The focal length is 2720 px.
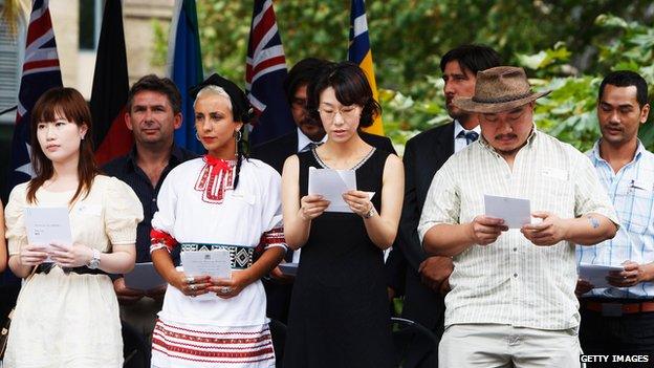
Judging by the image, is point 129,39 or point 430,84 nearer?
point 430,84

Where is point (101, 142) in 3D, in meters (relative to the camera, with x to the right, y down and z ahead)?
(-1.43, -0.27, 17.22)

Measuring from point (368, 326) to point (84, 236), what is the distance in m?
1.41

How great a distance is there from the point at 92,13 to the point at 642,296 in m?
25.4

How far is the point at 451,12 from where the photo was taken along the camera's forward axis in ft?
103

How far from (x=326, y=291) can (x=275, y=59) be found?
5923mm

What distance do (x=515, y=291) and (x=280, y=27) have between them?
21855 millimetres

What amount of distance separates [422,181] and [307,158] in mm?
1932

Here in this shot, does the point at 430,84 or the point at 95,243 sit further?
the point at 430,84

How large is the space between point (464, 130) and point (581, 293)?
51.5 inches

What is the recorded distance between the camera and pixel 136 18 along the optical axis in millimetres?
38781

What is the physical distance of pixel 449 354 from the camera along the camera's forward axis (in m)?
12.5

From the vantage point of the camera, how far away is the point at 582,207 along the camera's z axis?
1254 cm

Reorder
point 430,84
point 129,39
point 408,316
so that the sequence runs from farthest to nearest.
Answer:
point 129,39, point 430,84, point 408,316

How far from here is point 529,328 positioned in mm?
12211

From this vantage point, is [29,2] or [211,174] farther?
[29,2]

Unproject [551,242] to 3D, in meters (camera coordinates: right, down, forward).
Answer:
(0.99, 0.26, 11.92)

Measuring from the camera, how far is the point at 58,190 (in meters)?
13.0

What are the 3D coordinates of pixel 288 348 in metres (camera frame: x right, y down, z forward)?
(-0.18, 0.77, 12.76)

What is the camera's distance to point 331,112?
1273 cm

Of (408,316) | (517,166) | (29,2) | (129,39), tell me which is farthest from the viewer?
(129,39)

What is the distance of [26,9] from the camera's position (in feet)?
65.5

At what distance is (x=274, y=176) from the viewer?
44.2 ft
